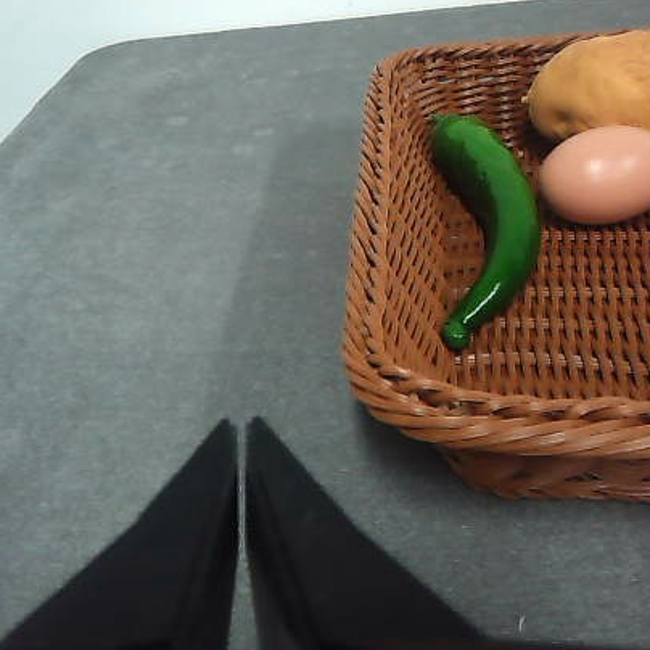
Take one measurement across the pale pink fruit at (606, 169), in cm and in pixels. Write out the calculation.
Actual size ≈ 4.3 cm
Edges: (600, 129), (616, 223)
Apparent size = √((616 - 600)² + (223 - 129)²) = 95 px
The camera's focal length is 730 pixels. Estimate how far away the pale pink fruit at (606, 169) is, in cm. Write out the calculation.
Depth = focal length × actual size / apparent size = 730 × 4.3 / 95 = 33.0 cm
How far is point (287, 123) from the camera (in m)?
0.515
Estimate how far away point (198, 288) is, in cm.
36.3
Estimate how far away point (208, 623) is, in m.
0.091
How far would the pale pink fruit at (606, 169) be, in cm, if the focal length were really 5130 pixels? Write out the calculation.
Depth = focal length × actual size / apparent size = 5130 × 4.3 / 95 = 232.2 cm
